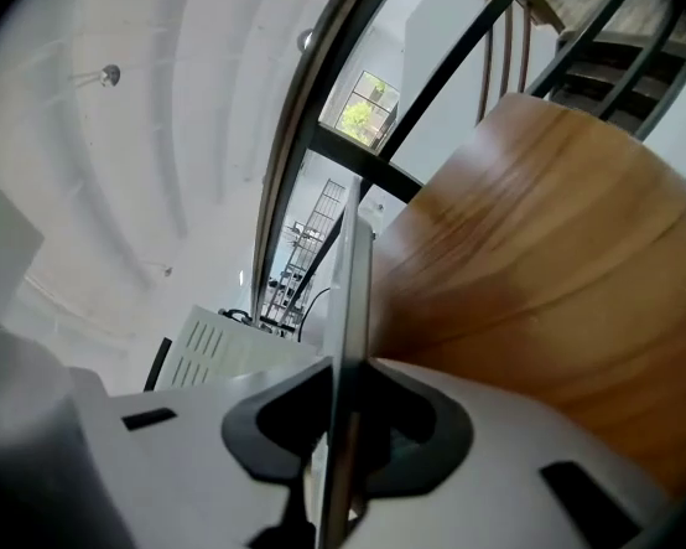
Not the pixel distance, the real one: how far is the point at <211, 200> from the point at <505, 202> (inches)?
228.4 inches

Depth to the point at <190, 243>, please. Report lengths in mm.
The camera is 4156 millimetres from the point at <190, 243>.

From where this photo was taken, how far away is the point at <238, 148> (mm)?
Close to 3973 millimetres.

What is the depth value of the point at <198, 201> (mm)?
Maybe 3821 millimetres.

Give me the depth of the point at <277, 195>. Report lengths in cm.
Estimated at 47.3 centimetres.

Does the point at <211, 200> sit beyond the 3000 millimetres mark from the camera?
yes

